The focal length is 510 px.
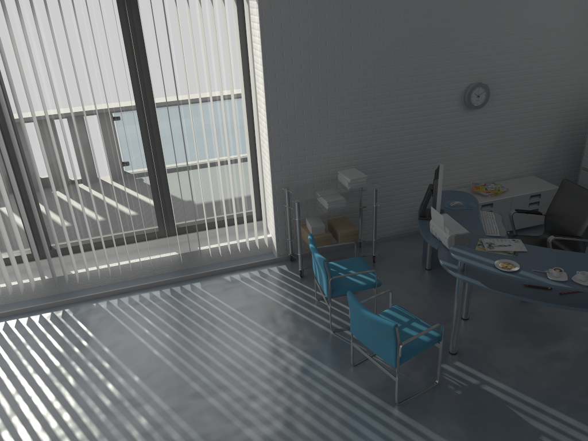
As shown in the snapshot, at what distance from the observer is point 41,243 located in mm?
5149

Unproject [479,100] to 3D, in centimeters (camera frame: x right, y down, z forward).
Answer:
(195, -127, 537)

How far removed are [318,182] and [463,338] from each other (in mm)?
2069

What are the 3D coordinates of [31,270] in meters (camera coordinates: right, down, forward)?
(-2.65, 0.50, 5.15)

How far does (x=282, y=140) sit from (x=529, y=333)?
276cm

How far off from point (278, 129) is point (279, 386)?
2.37m

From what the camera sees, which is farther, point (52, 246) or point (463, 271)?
point (52, 246)

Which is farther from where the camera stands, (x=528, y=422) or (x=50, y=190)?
(x=50, y=190)

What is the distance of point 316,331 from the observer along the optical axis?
4.33m

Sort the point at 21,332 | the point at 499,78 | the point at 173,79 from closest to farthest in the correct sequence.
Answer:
the point at 21,332, the point at 173,79, the point at 499,78

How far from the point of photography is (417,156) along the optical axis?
5.46m

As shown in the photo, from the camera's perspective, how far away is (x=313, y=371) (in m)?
3.89

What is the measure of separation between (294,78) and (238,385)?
2.74m

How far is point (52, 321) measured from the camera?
4659 millimetres

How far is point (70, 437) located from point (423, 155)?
4.16 meters

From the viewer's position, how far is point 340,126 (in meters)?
5.05

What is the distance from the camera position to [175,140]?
17.1 feet

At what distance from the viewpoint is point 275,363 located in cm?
399

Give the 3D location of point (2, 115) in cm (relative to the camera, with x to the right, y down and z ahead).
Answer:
(-263, -95, 459)

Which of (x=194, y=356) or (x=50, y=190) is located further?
(x=50, y=190)

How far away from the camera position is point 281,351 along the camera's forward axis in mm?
4123

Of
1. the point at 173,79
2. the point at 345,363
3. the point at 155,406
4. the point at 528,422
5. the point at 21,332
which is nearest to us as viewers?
the point at 528,422

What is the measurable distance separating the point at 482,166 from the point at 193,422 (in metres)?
4.15
